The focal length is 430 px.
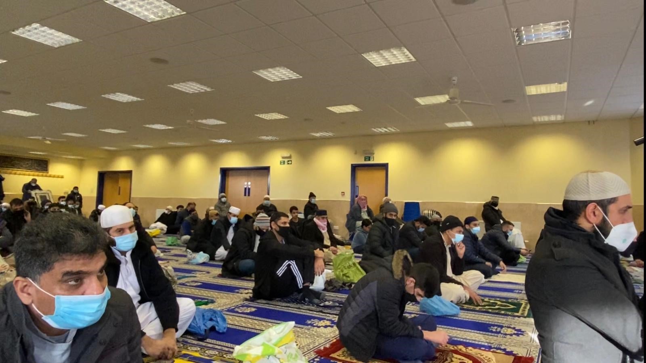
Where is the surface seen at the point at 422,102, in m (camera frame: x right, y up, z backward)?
(1.95, 1.54, -8.40)

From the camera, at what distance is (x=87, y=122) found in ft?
36.6

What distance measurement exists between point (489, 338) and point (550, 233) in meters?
2.26

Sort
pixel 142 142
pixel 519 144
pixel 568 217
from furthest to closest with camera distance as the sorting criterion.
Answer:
pixel 142 142 → pixel 519 144 → pixel 568 217

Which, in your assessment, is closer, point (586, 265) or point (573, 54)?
point (586, 265)

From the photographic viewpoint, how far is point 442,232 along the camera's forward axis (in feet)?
16.1

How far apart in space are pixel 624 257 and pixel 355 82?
18.4ft

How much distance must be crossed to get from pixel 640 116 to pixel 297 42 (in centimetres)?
794

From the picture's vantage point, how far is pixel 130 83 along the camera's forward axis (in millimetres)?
7340

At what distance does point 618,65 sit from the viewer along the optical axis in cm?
593

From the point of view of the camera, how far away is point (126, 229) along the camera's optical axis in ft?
9.17

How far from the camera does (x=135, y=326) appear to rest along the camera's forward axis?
1463 mm

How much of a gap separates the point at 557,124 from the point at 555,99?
2613 mm

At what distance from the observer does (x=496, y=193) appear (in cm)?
1084

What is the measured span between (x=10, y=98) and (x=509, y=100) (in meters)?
9.86

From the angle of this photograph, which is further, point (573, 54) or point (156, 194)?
point (156, 194)

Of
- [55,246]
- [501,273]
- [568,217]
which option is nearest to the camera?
[55,246]

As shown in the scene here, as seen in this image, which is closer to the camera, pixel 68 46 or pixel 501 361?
pixel 501 361

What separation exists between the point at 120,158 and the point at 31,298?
708 inches

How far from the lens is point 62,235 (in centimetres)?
125

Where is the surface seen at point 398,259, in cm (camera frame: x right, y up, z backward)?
(49, -50, -277)

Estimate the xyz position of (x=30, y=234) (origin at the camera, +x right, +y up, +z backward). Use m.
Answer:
(-0.85, -0.15, -1.25)

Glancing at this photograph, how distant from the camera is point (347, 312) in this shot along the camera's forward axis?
2.87 metres
